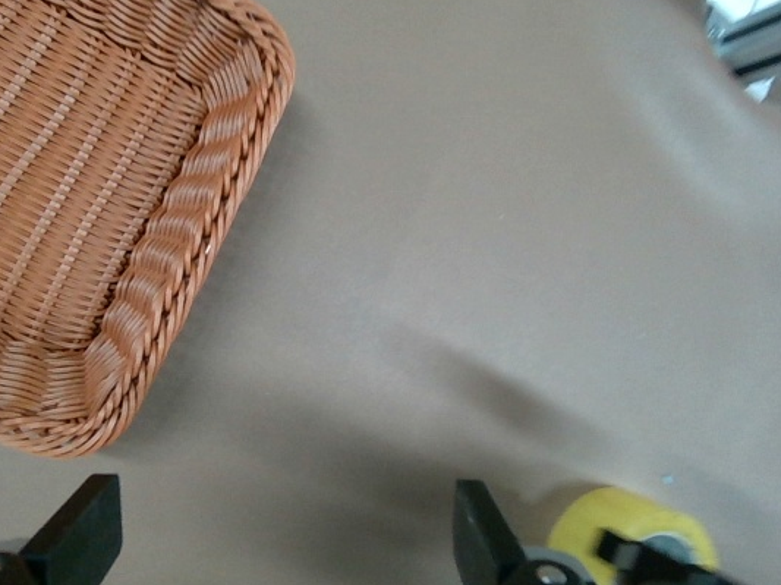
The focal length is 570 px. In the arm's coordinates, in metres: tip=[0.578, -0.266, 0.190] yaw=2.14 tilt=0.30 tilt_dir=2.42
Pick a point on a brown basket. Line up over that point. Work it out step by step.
Brown basket: pixel (71, 98)
Spot straight below the gripper: (217, 396)
Offset right in the image ≈ -0.079 m
Offset up in the image ≈ 0.174 m
Image right, in the arm's axes = (cos(yaw), sin(yaw)) = (cos(2.14), sin(2.14)) = (-0.539, 0.842)
Image up, in the arm's axes = (-sin(yaw), cos(yaw)) = (-0.842, -0.539)
Move = offset right × image right + offset up × image up = -0.079 × (-0.539, 0.842) + 0.174 × (-0.842, -0.539) = (-0.104, -0.160) m
New position = tip + move = (0.578, -0.266) + (-0.104, -0.160) = (0.474, -0.426) m
Length of the move = √((-0.104)² + (-0.160)²) = 0.191 m
Already lined up (within 0.02 m)? 0.191 ≥ 0.02, so no
